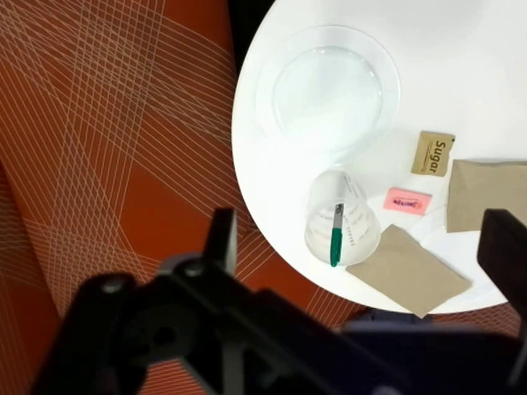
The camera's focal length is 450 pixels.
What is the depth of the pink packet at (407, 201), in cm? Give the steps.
True size ≈ 6.0 cm
Edges: (386, 197), (427, 206)
Size in the image = √((427 − 386)² + (206 − 197)²) = 42 px
Depth = focal length × true size / size in the image = 450 × 6.0 / 42 = 64.3 cm
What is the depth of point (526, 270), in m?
0.130
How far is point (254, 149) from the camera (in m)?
0.622
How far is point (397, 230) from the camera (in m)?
0.670
